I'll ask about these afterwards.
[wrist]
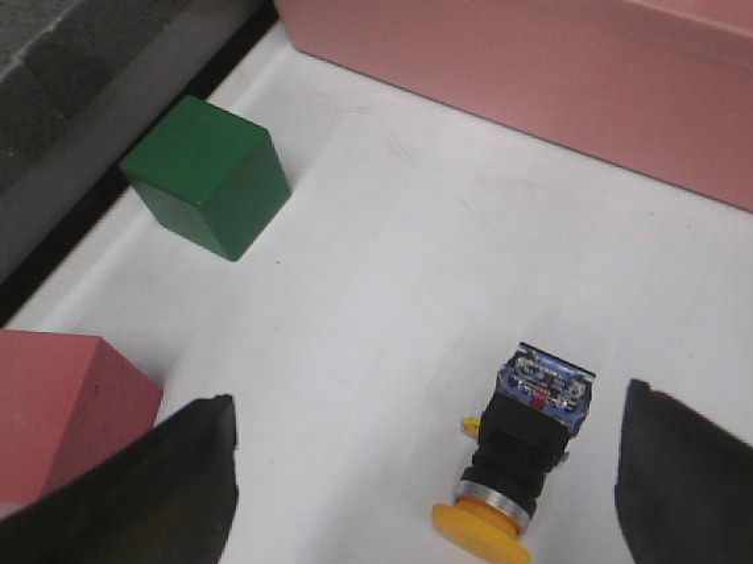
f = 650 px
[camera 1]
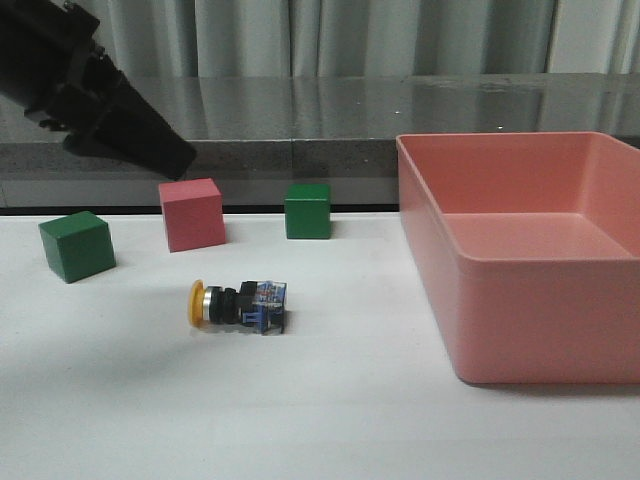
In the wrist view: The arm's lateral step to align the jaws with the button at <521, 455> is 1.5 in right.
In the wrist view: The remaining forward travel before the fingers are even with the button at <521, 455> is 4.0 in.
